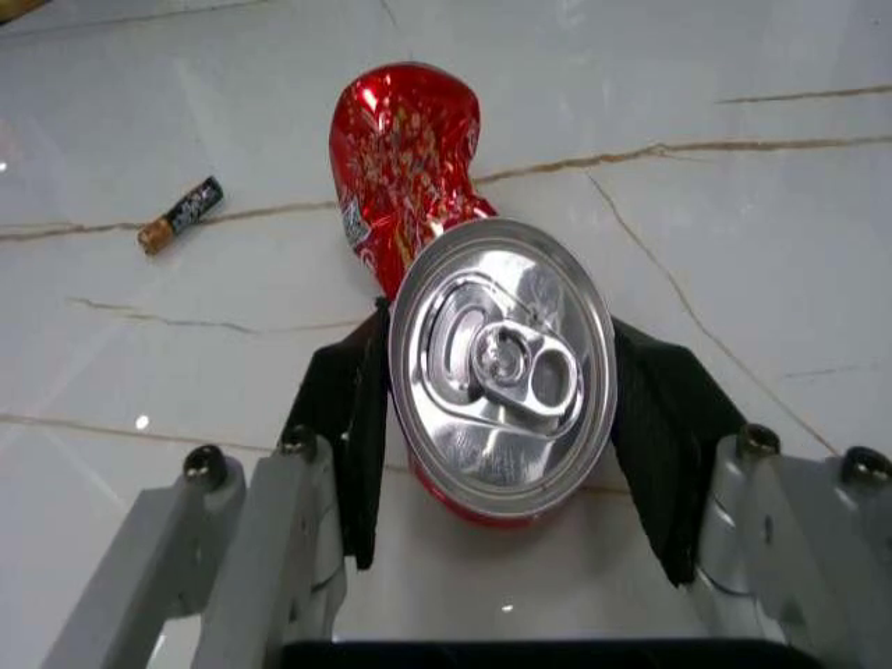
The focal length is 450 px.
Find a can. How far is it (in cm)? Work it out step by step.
Location: (499, 347)
Edge pixels: (392, 381), (616, 360)
Apparent size = √((616 - 392)² + (381 - 360)²) = 225 px
Real size ≈ 5.4 cm
Depth = focal length · real size / apparent size = 450 · 5.4 / 225 = 10.8 cm
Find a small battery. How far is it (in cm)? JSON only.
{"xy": [202, 198], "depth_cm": 22.9}
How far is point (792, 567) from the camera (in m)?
0.06
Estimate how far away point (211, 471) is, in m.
0.08
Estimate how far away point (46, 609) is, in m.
0.13
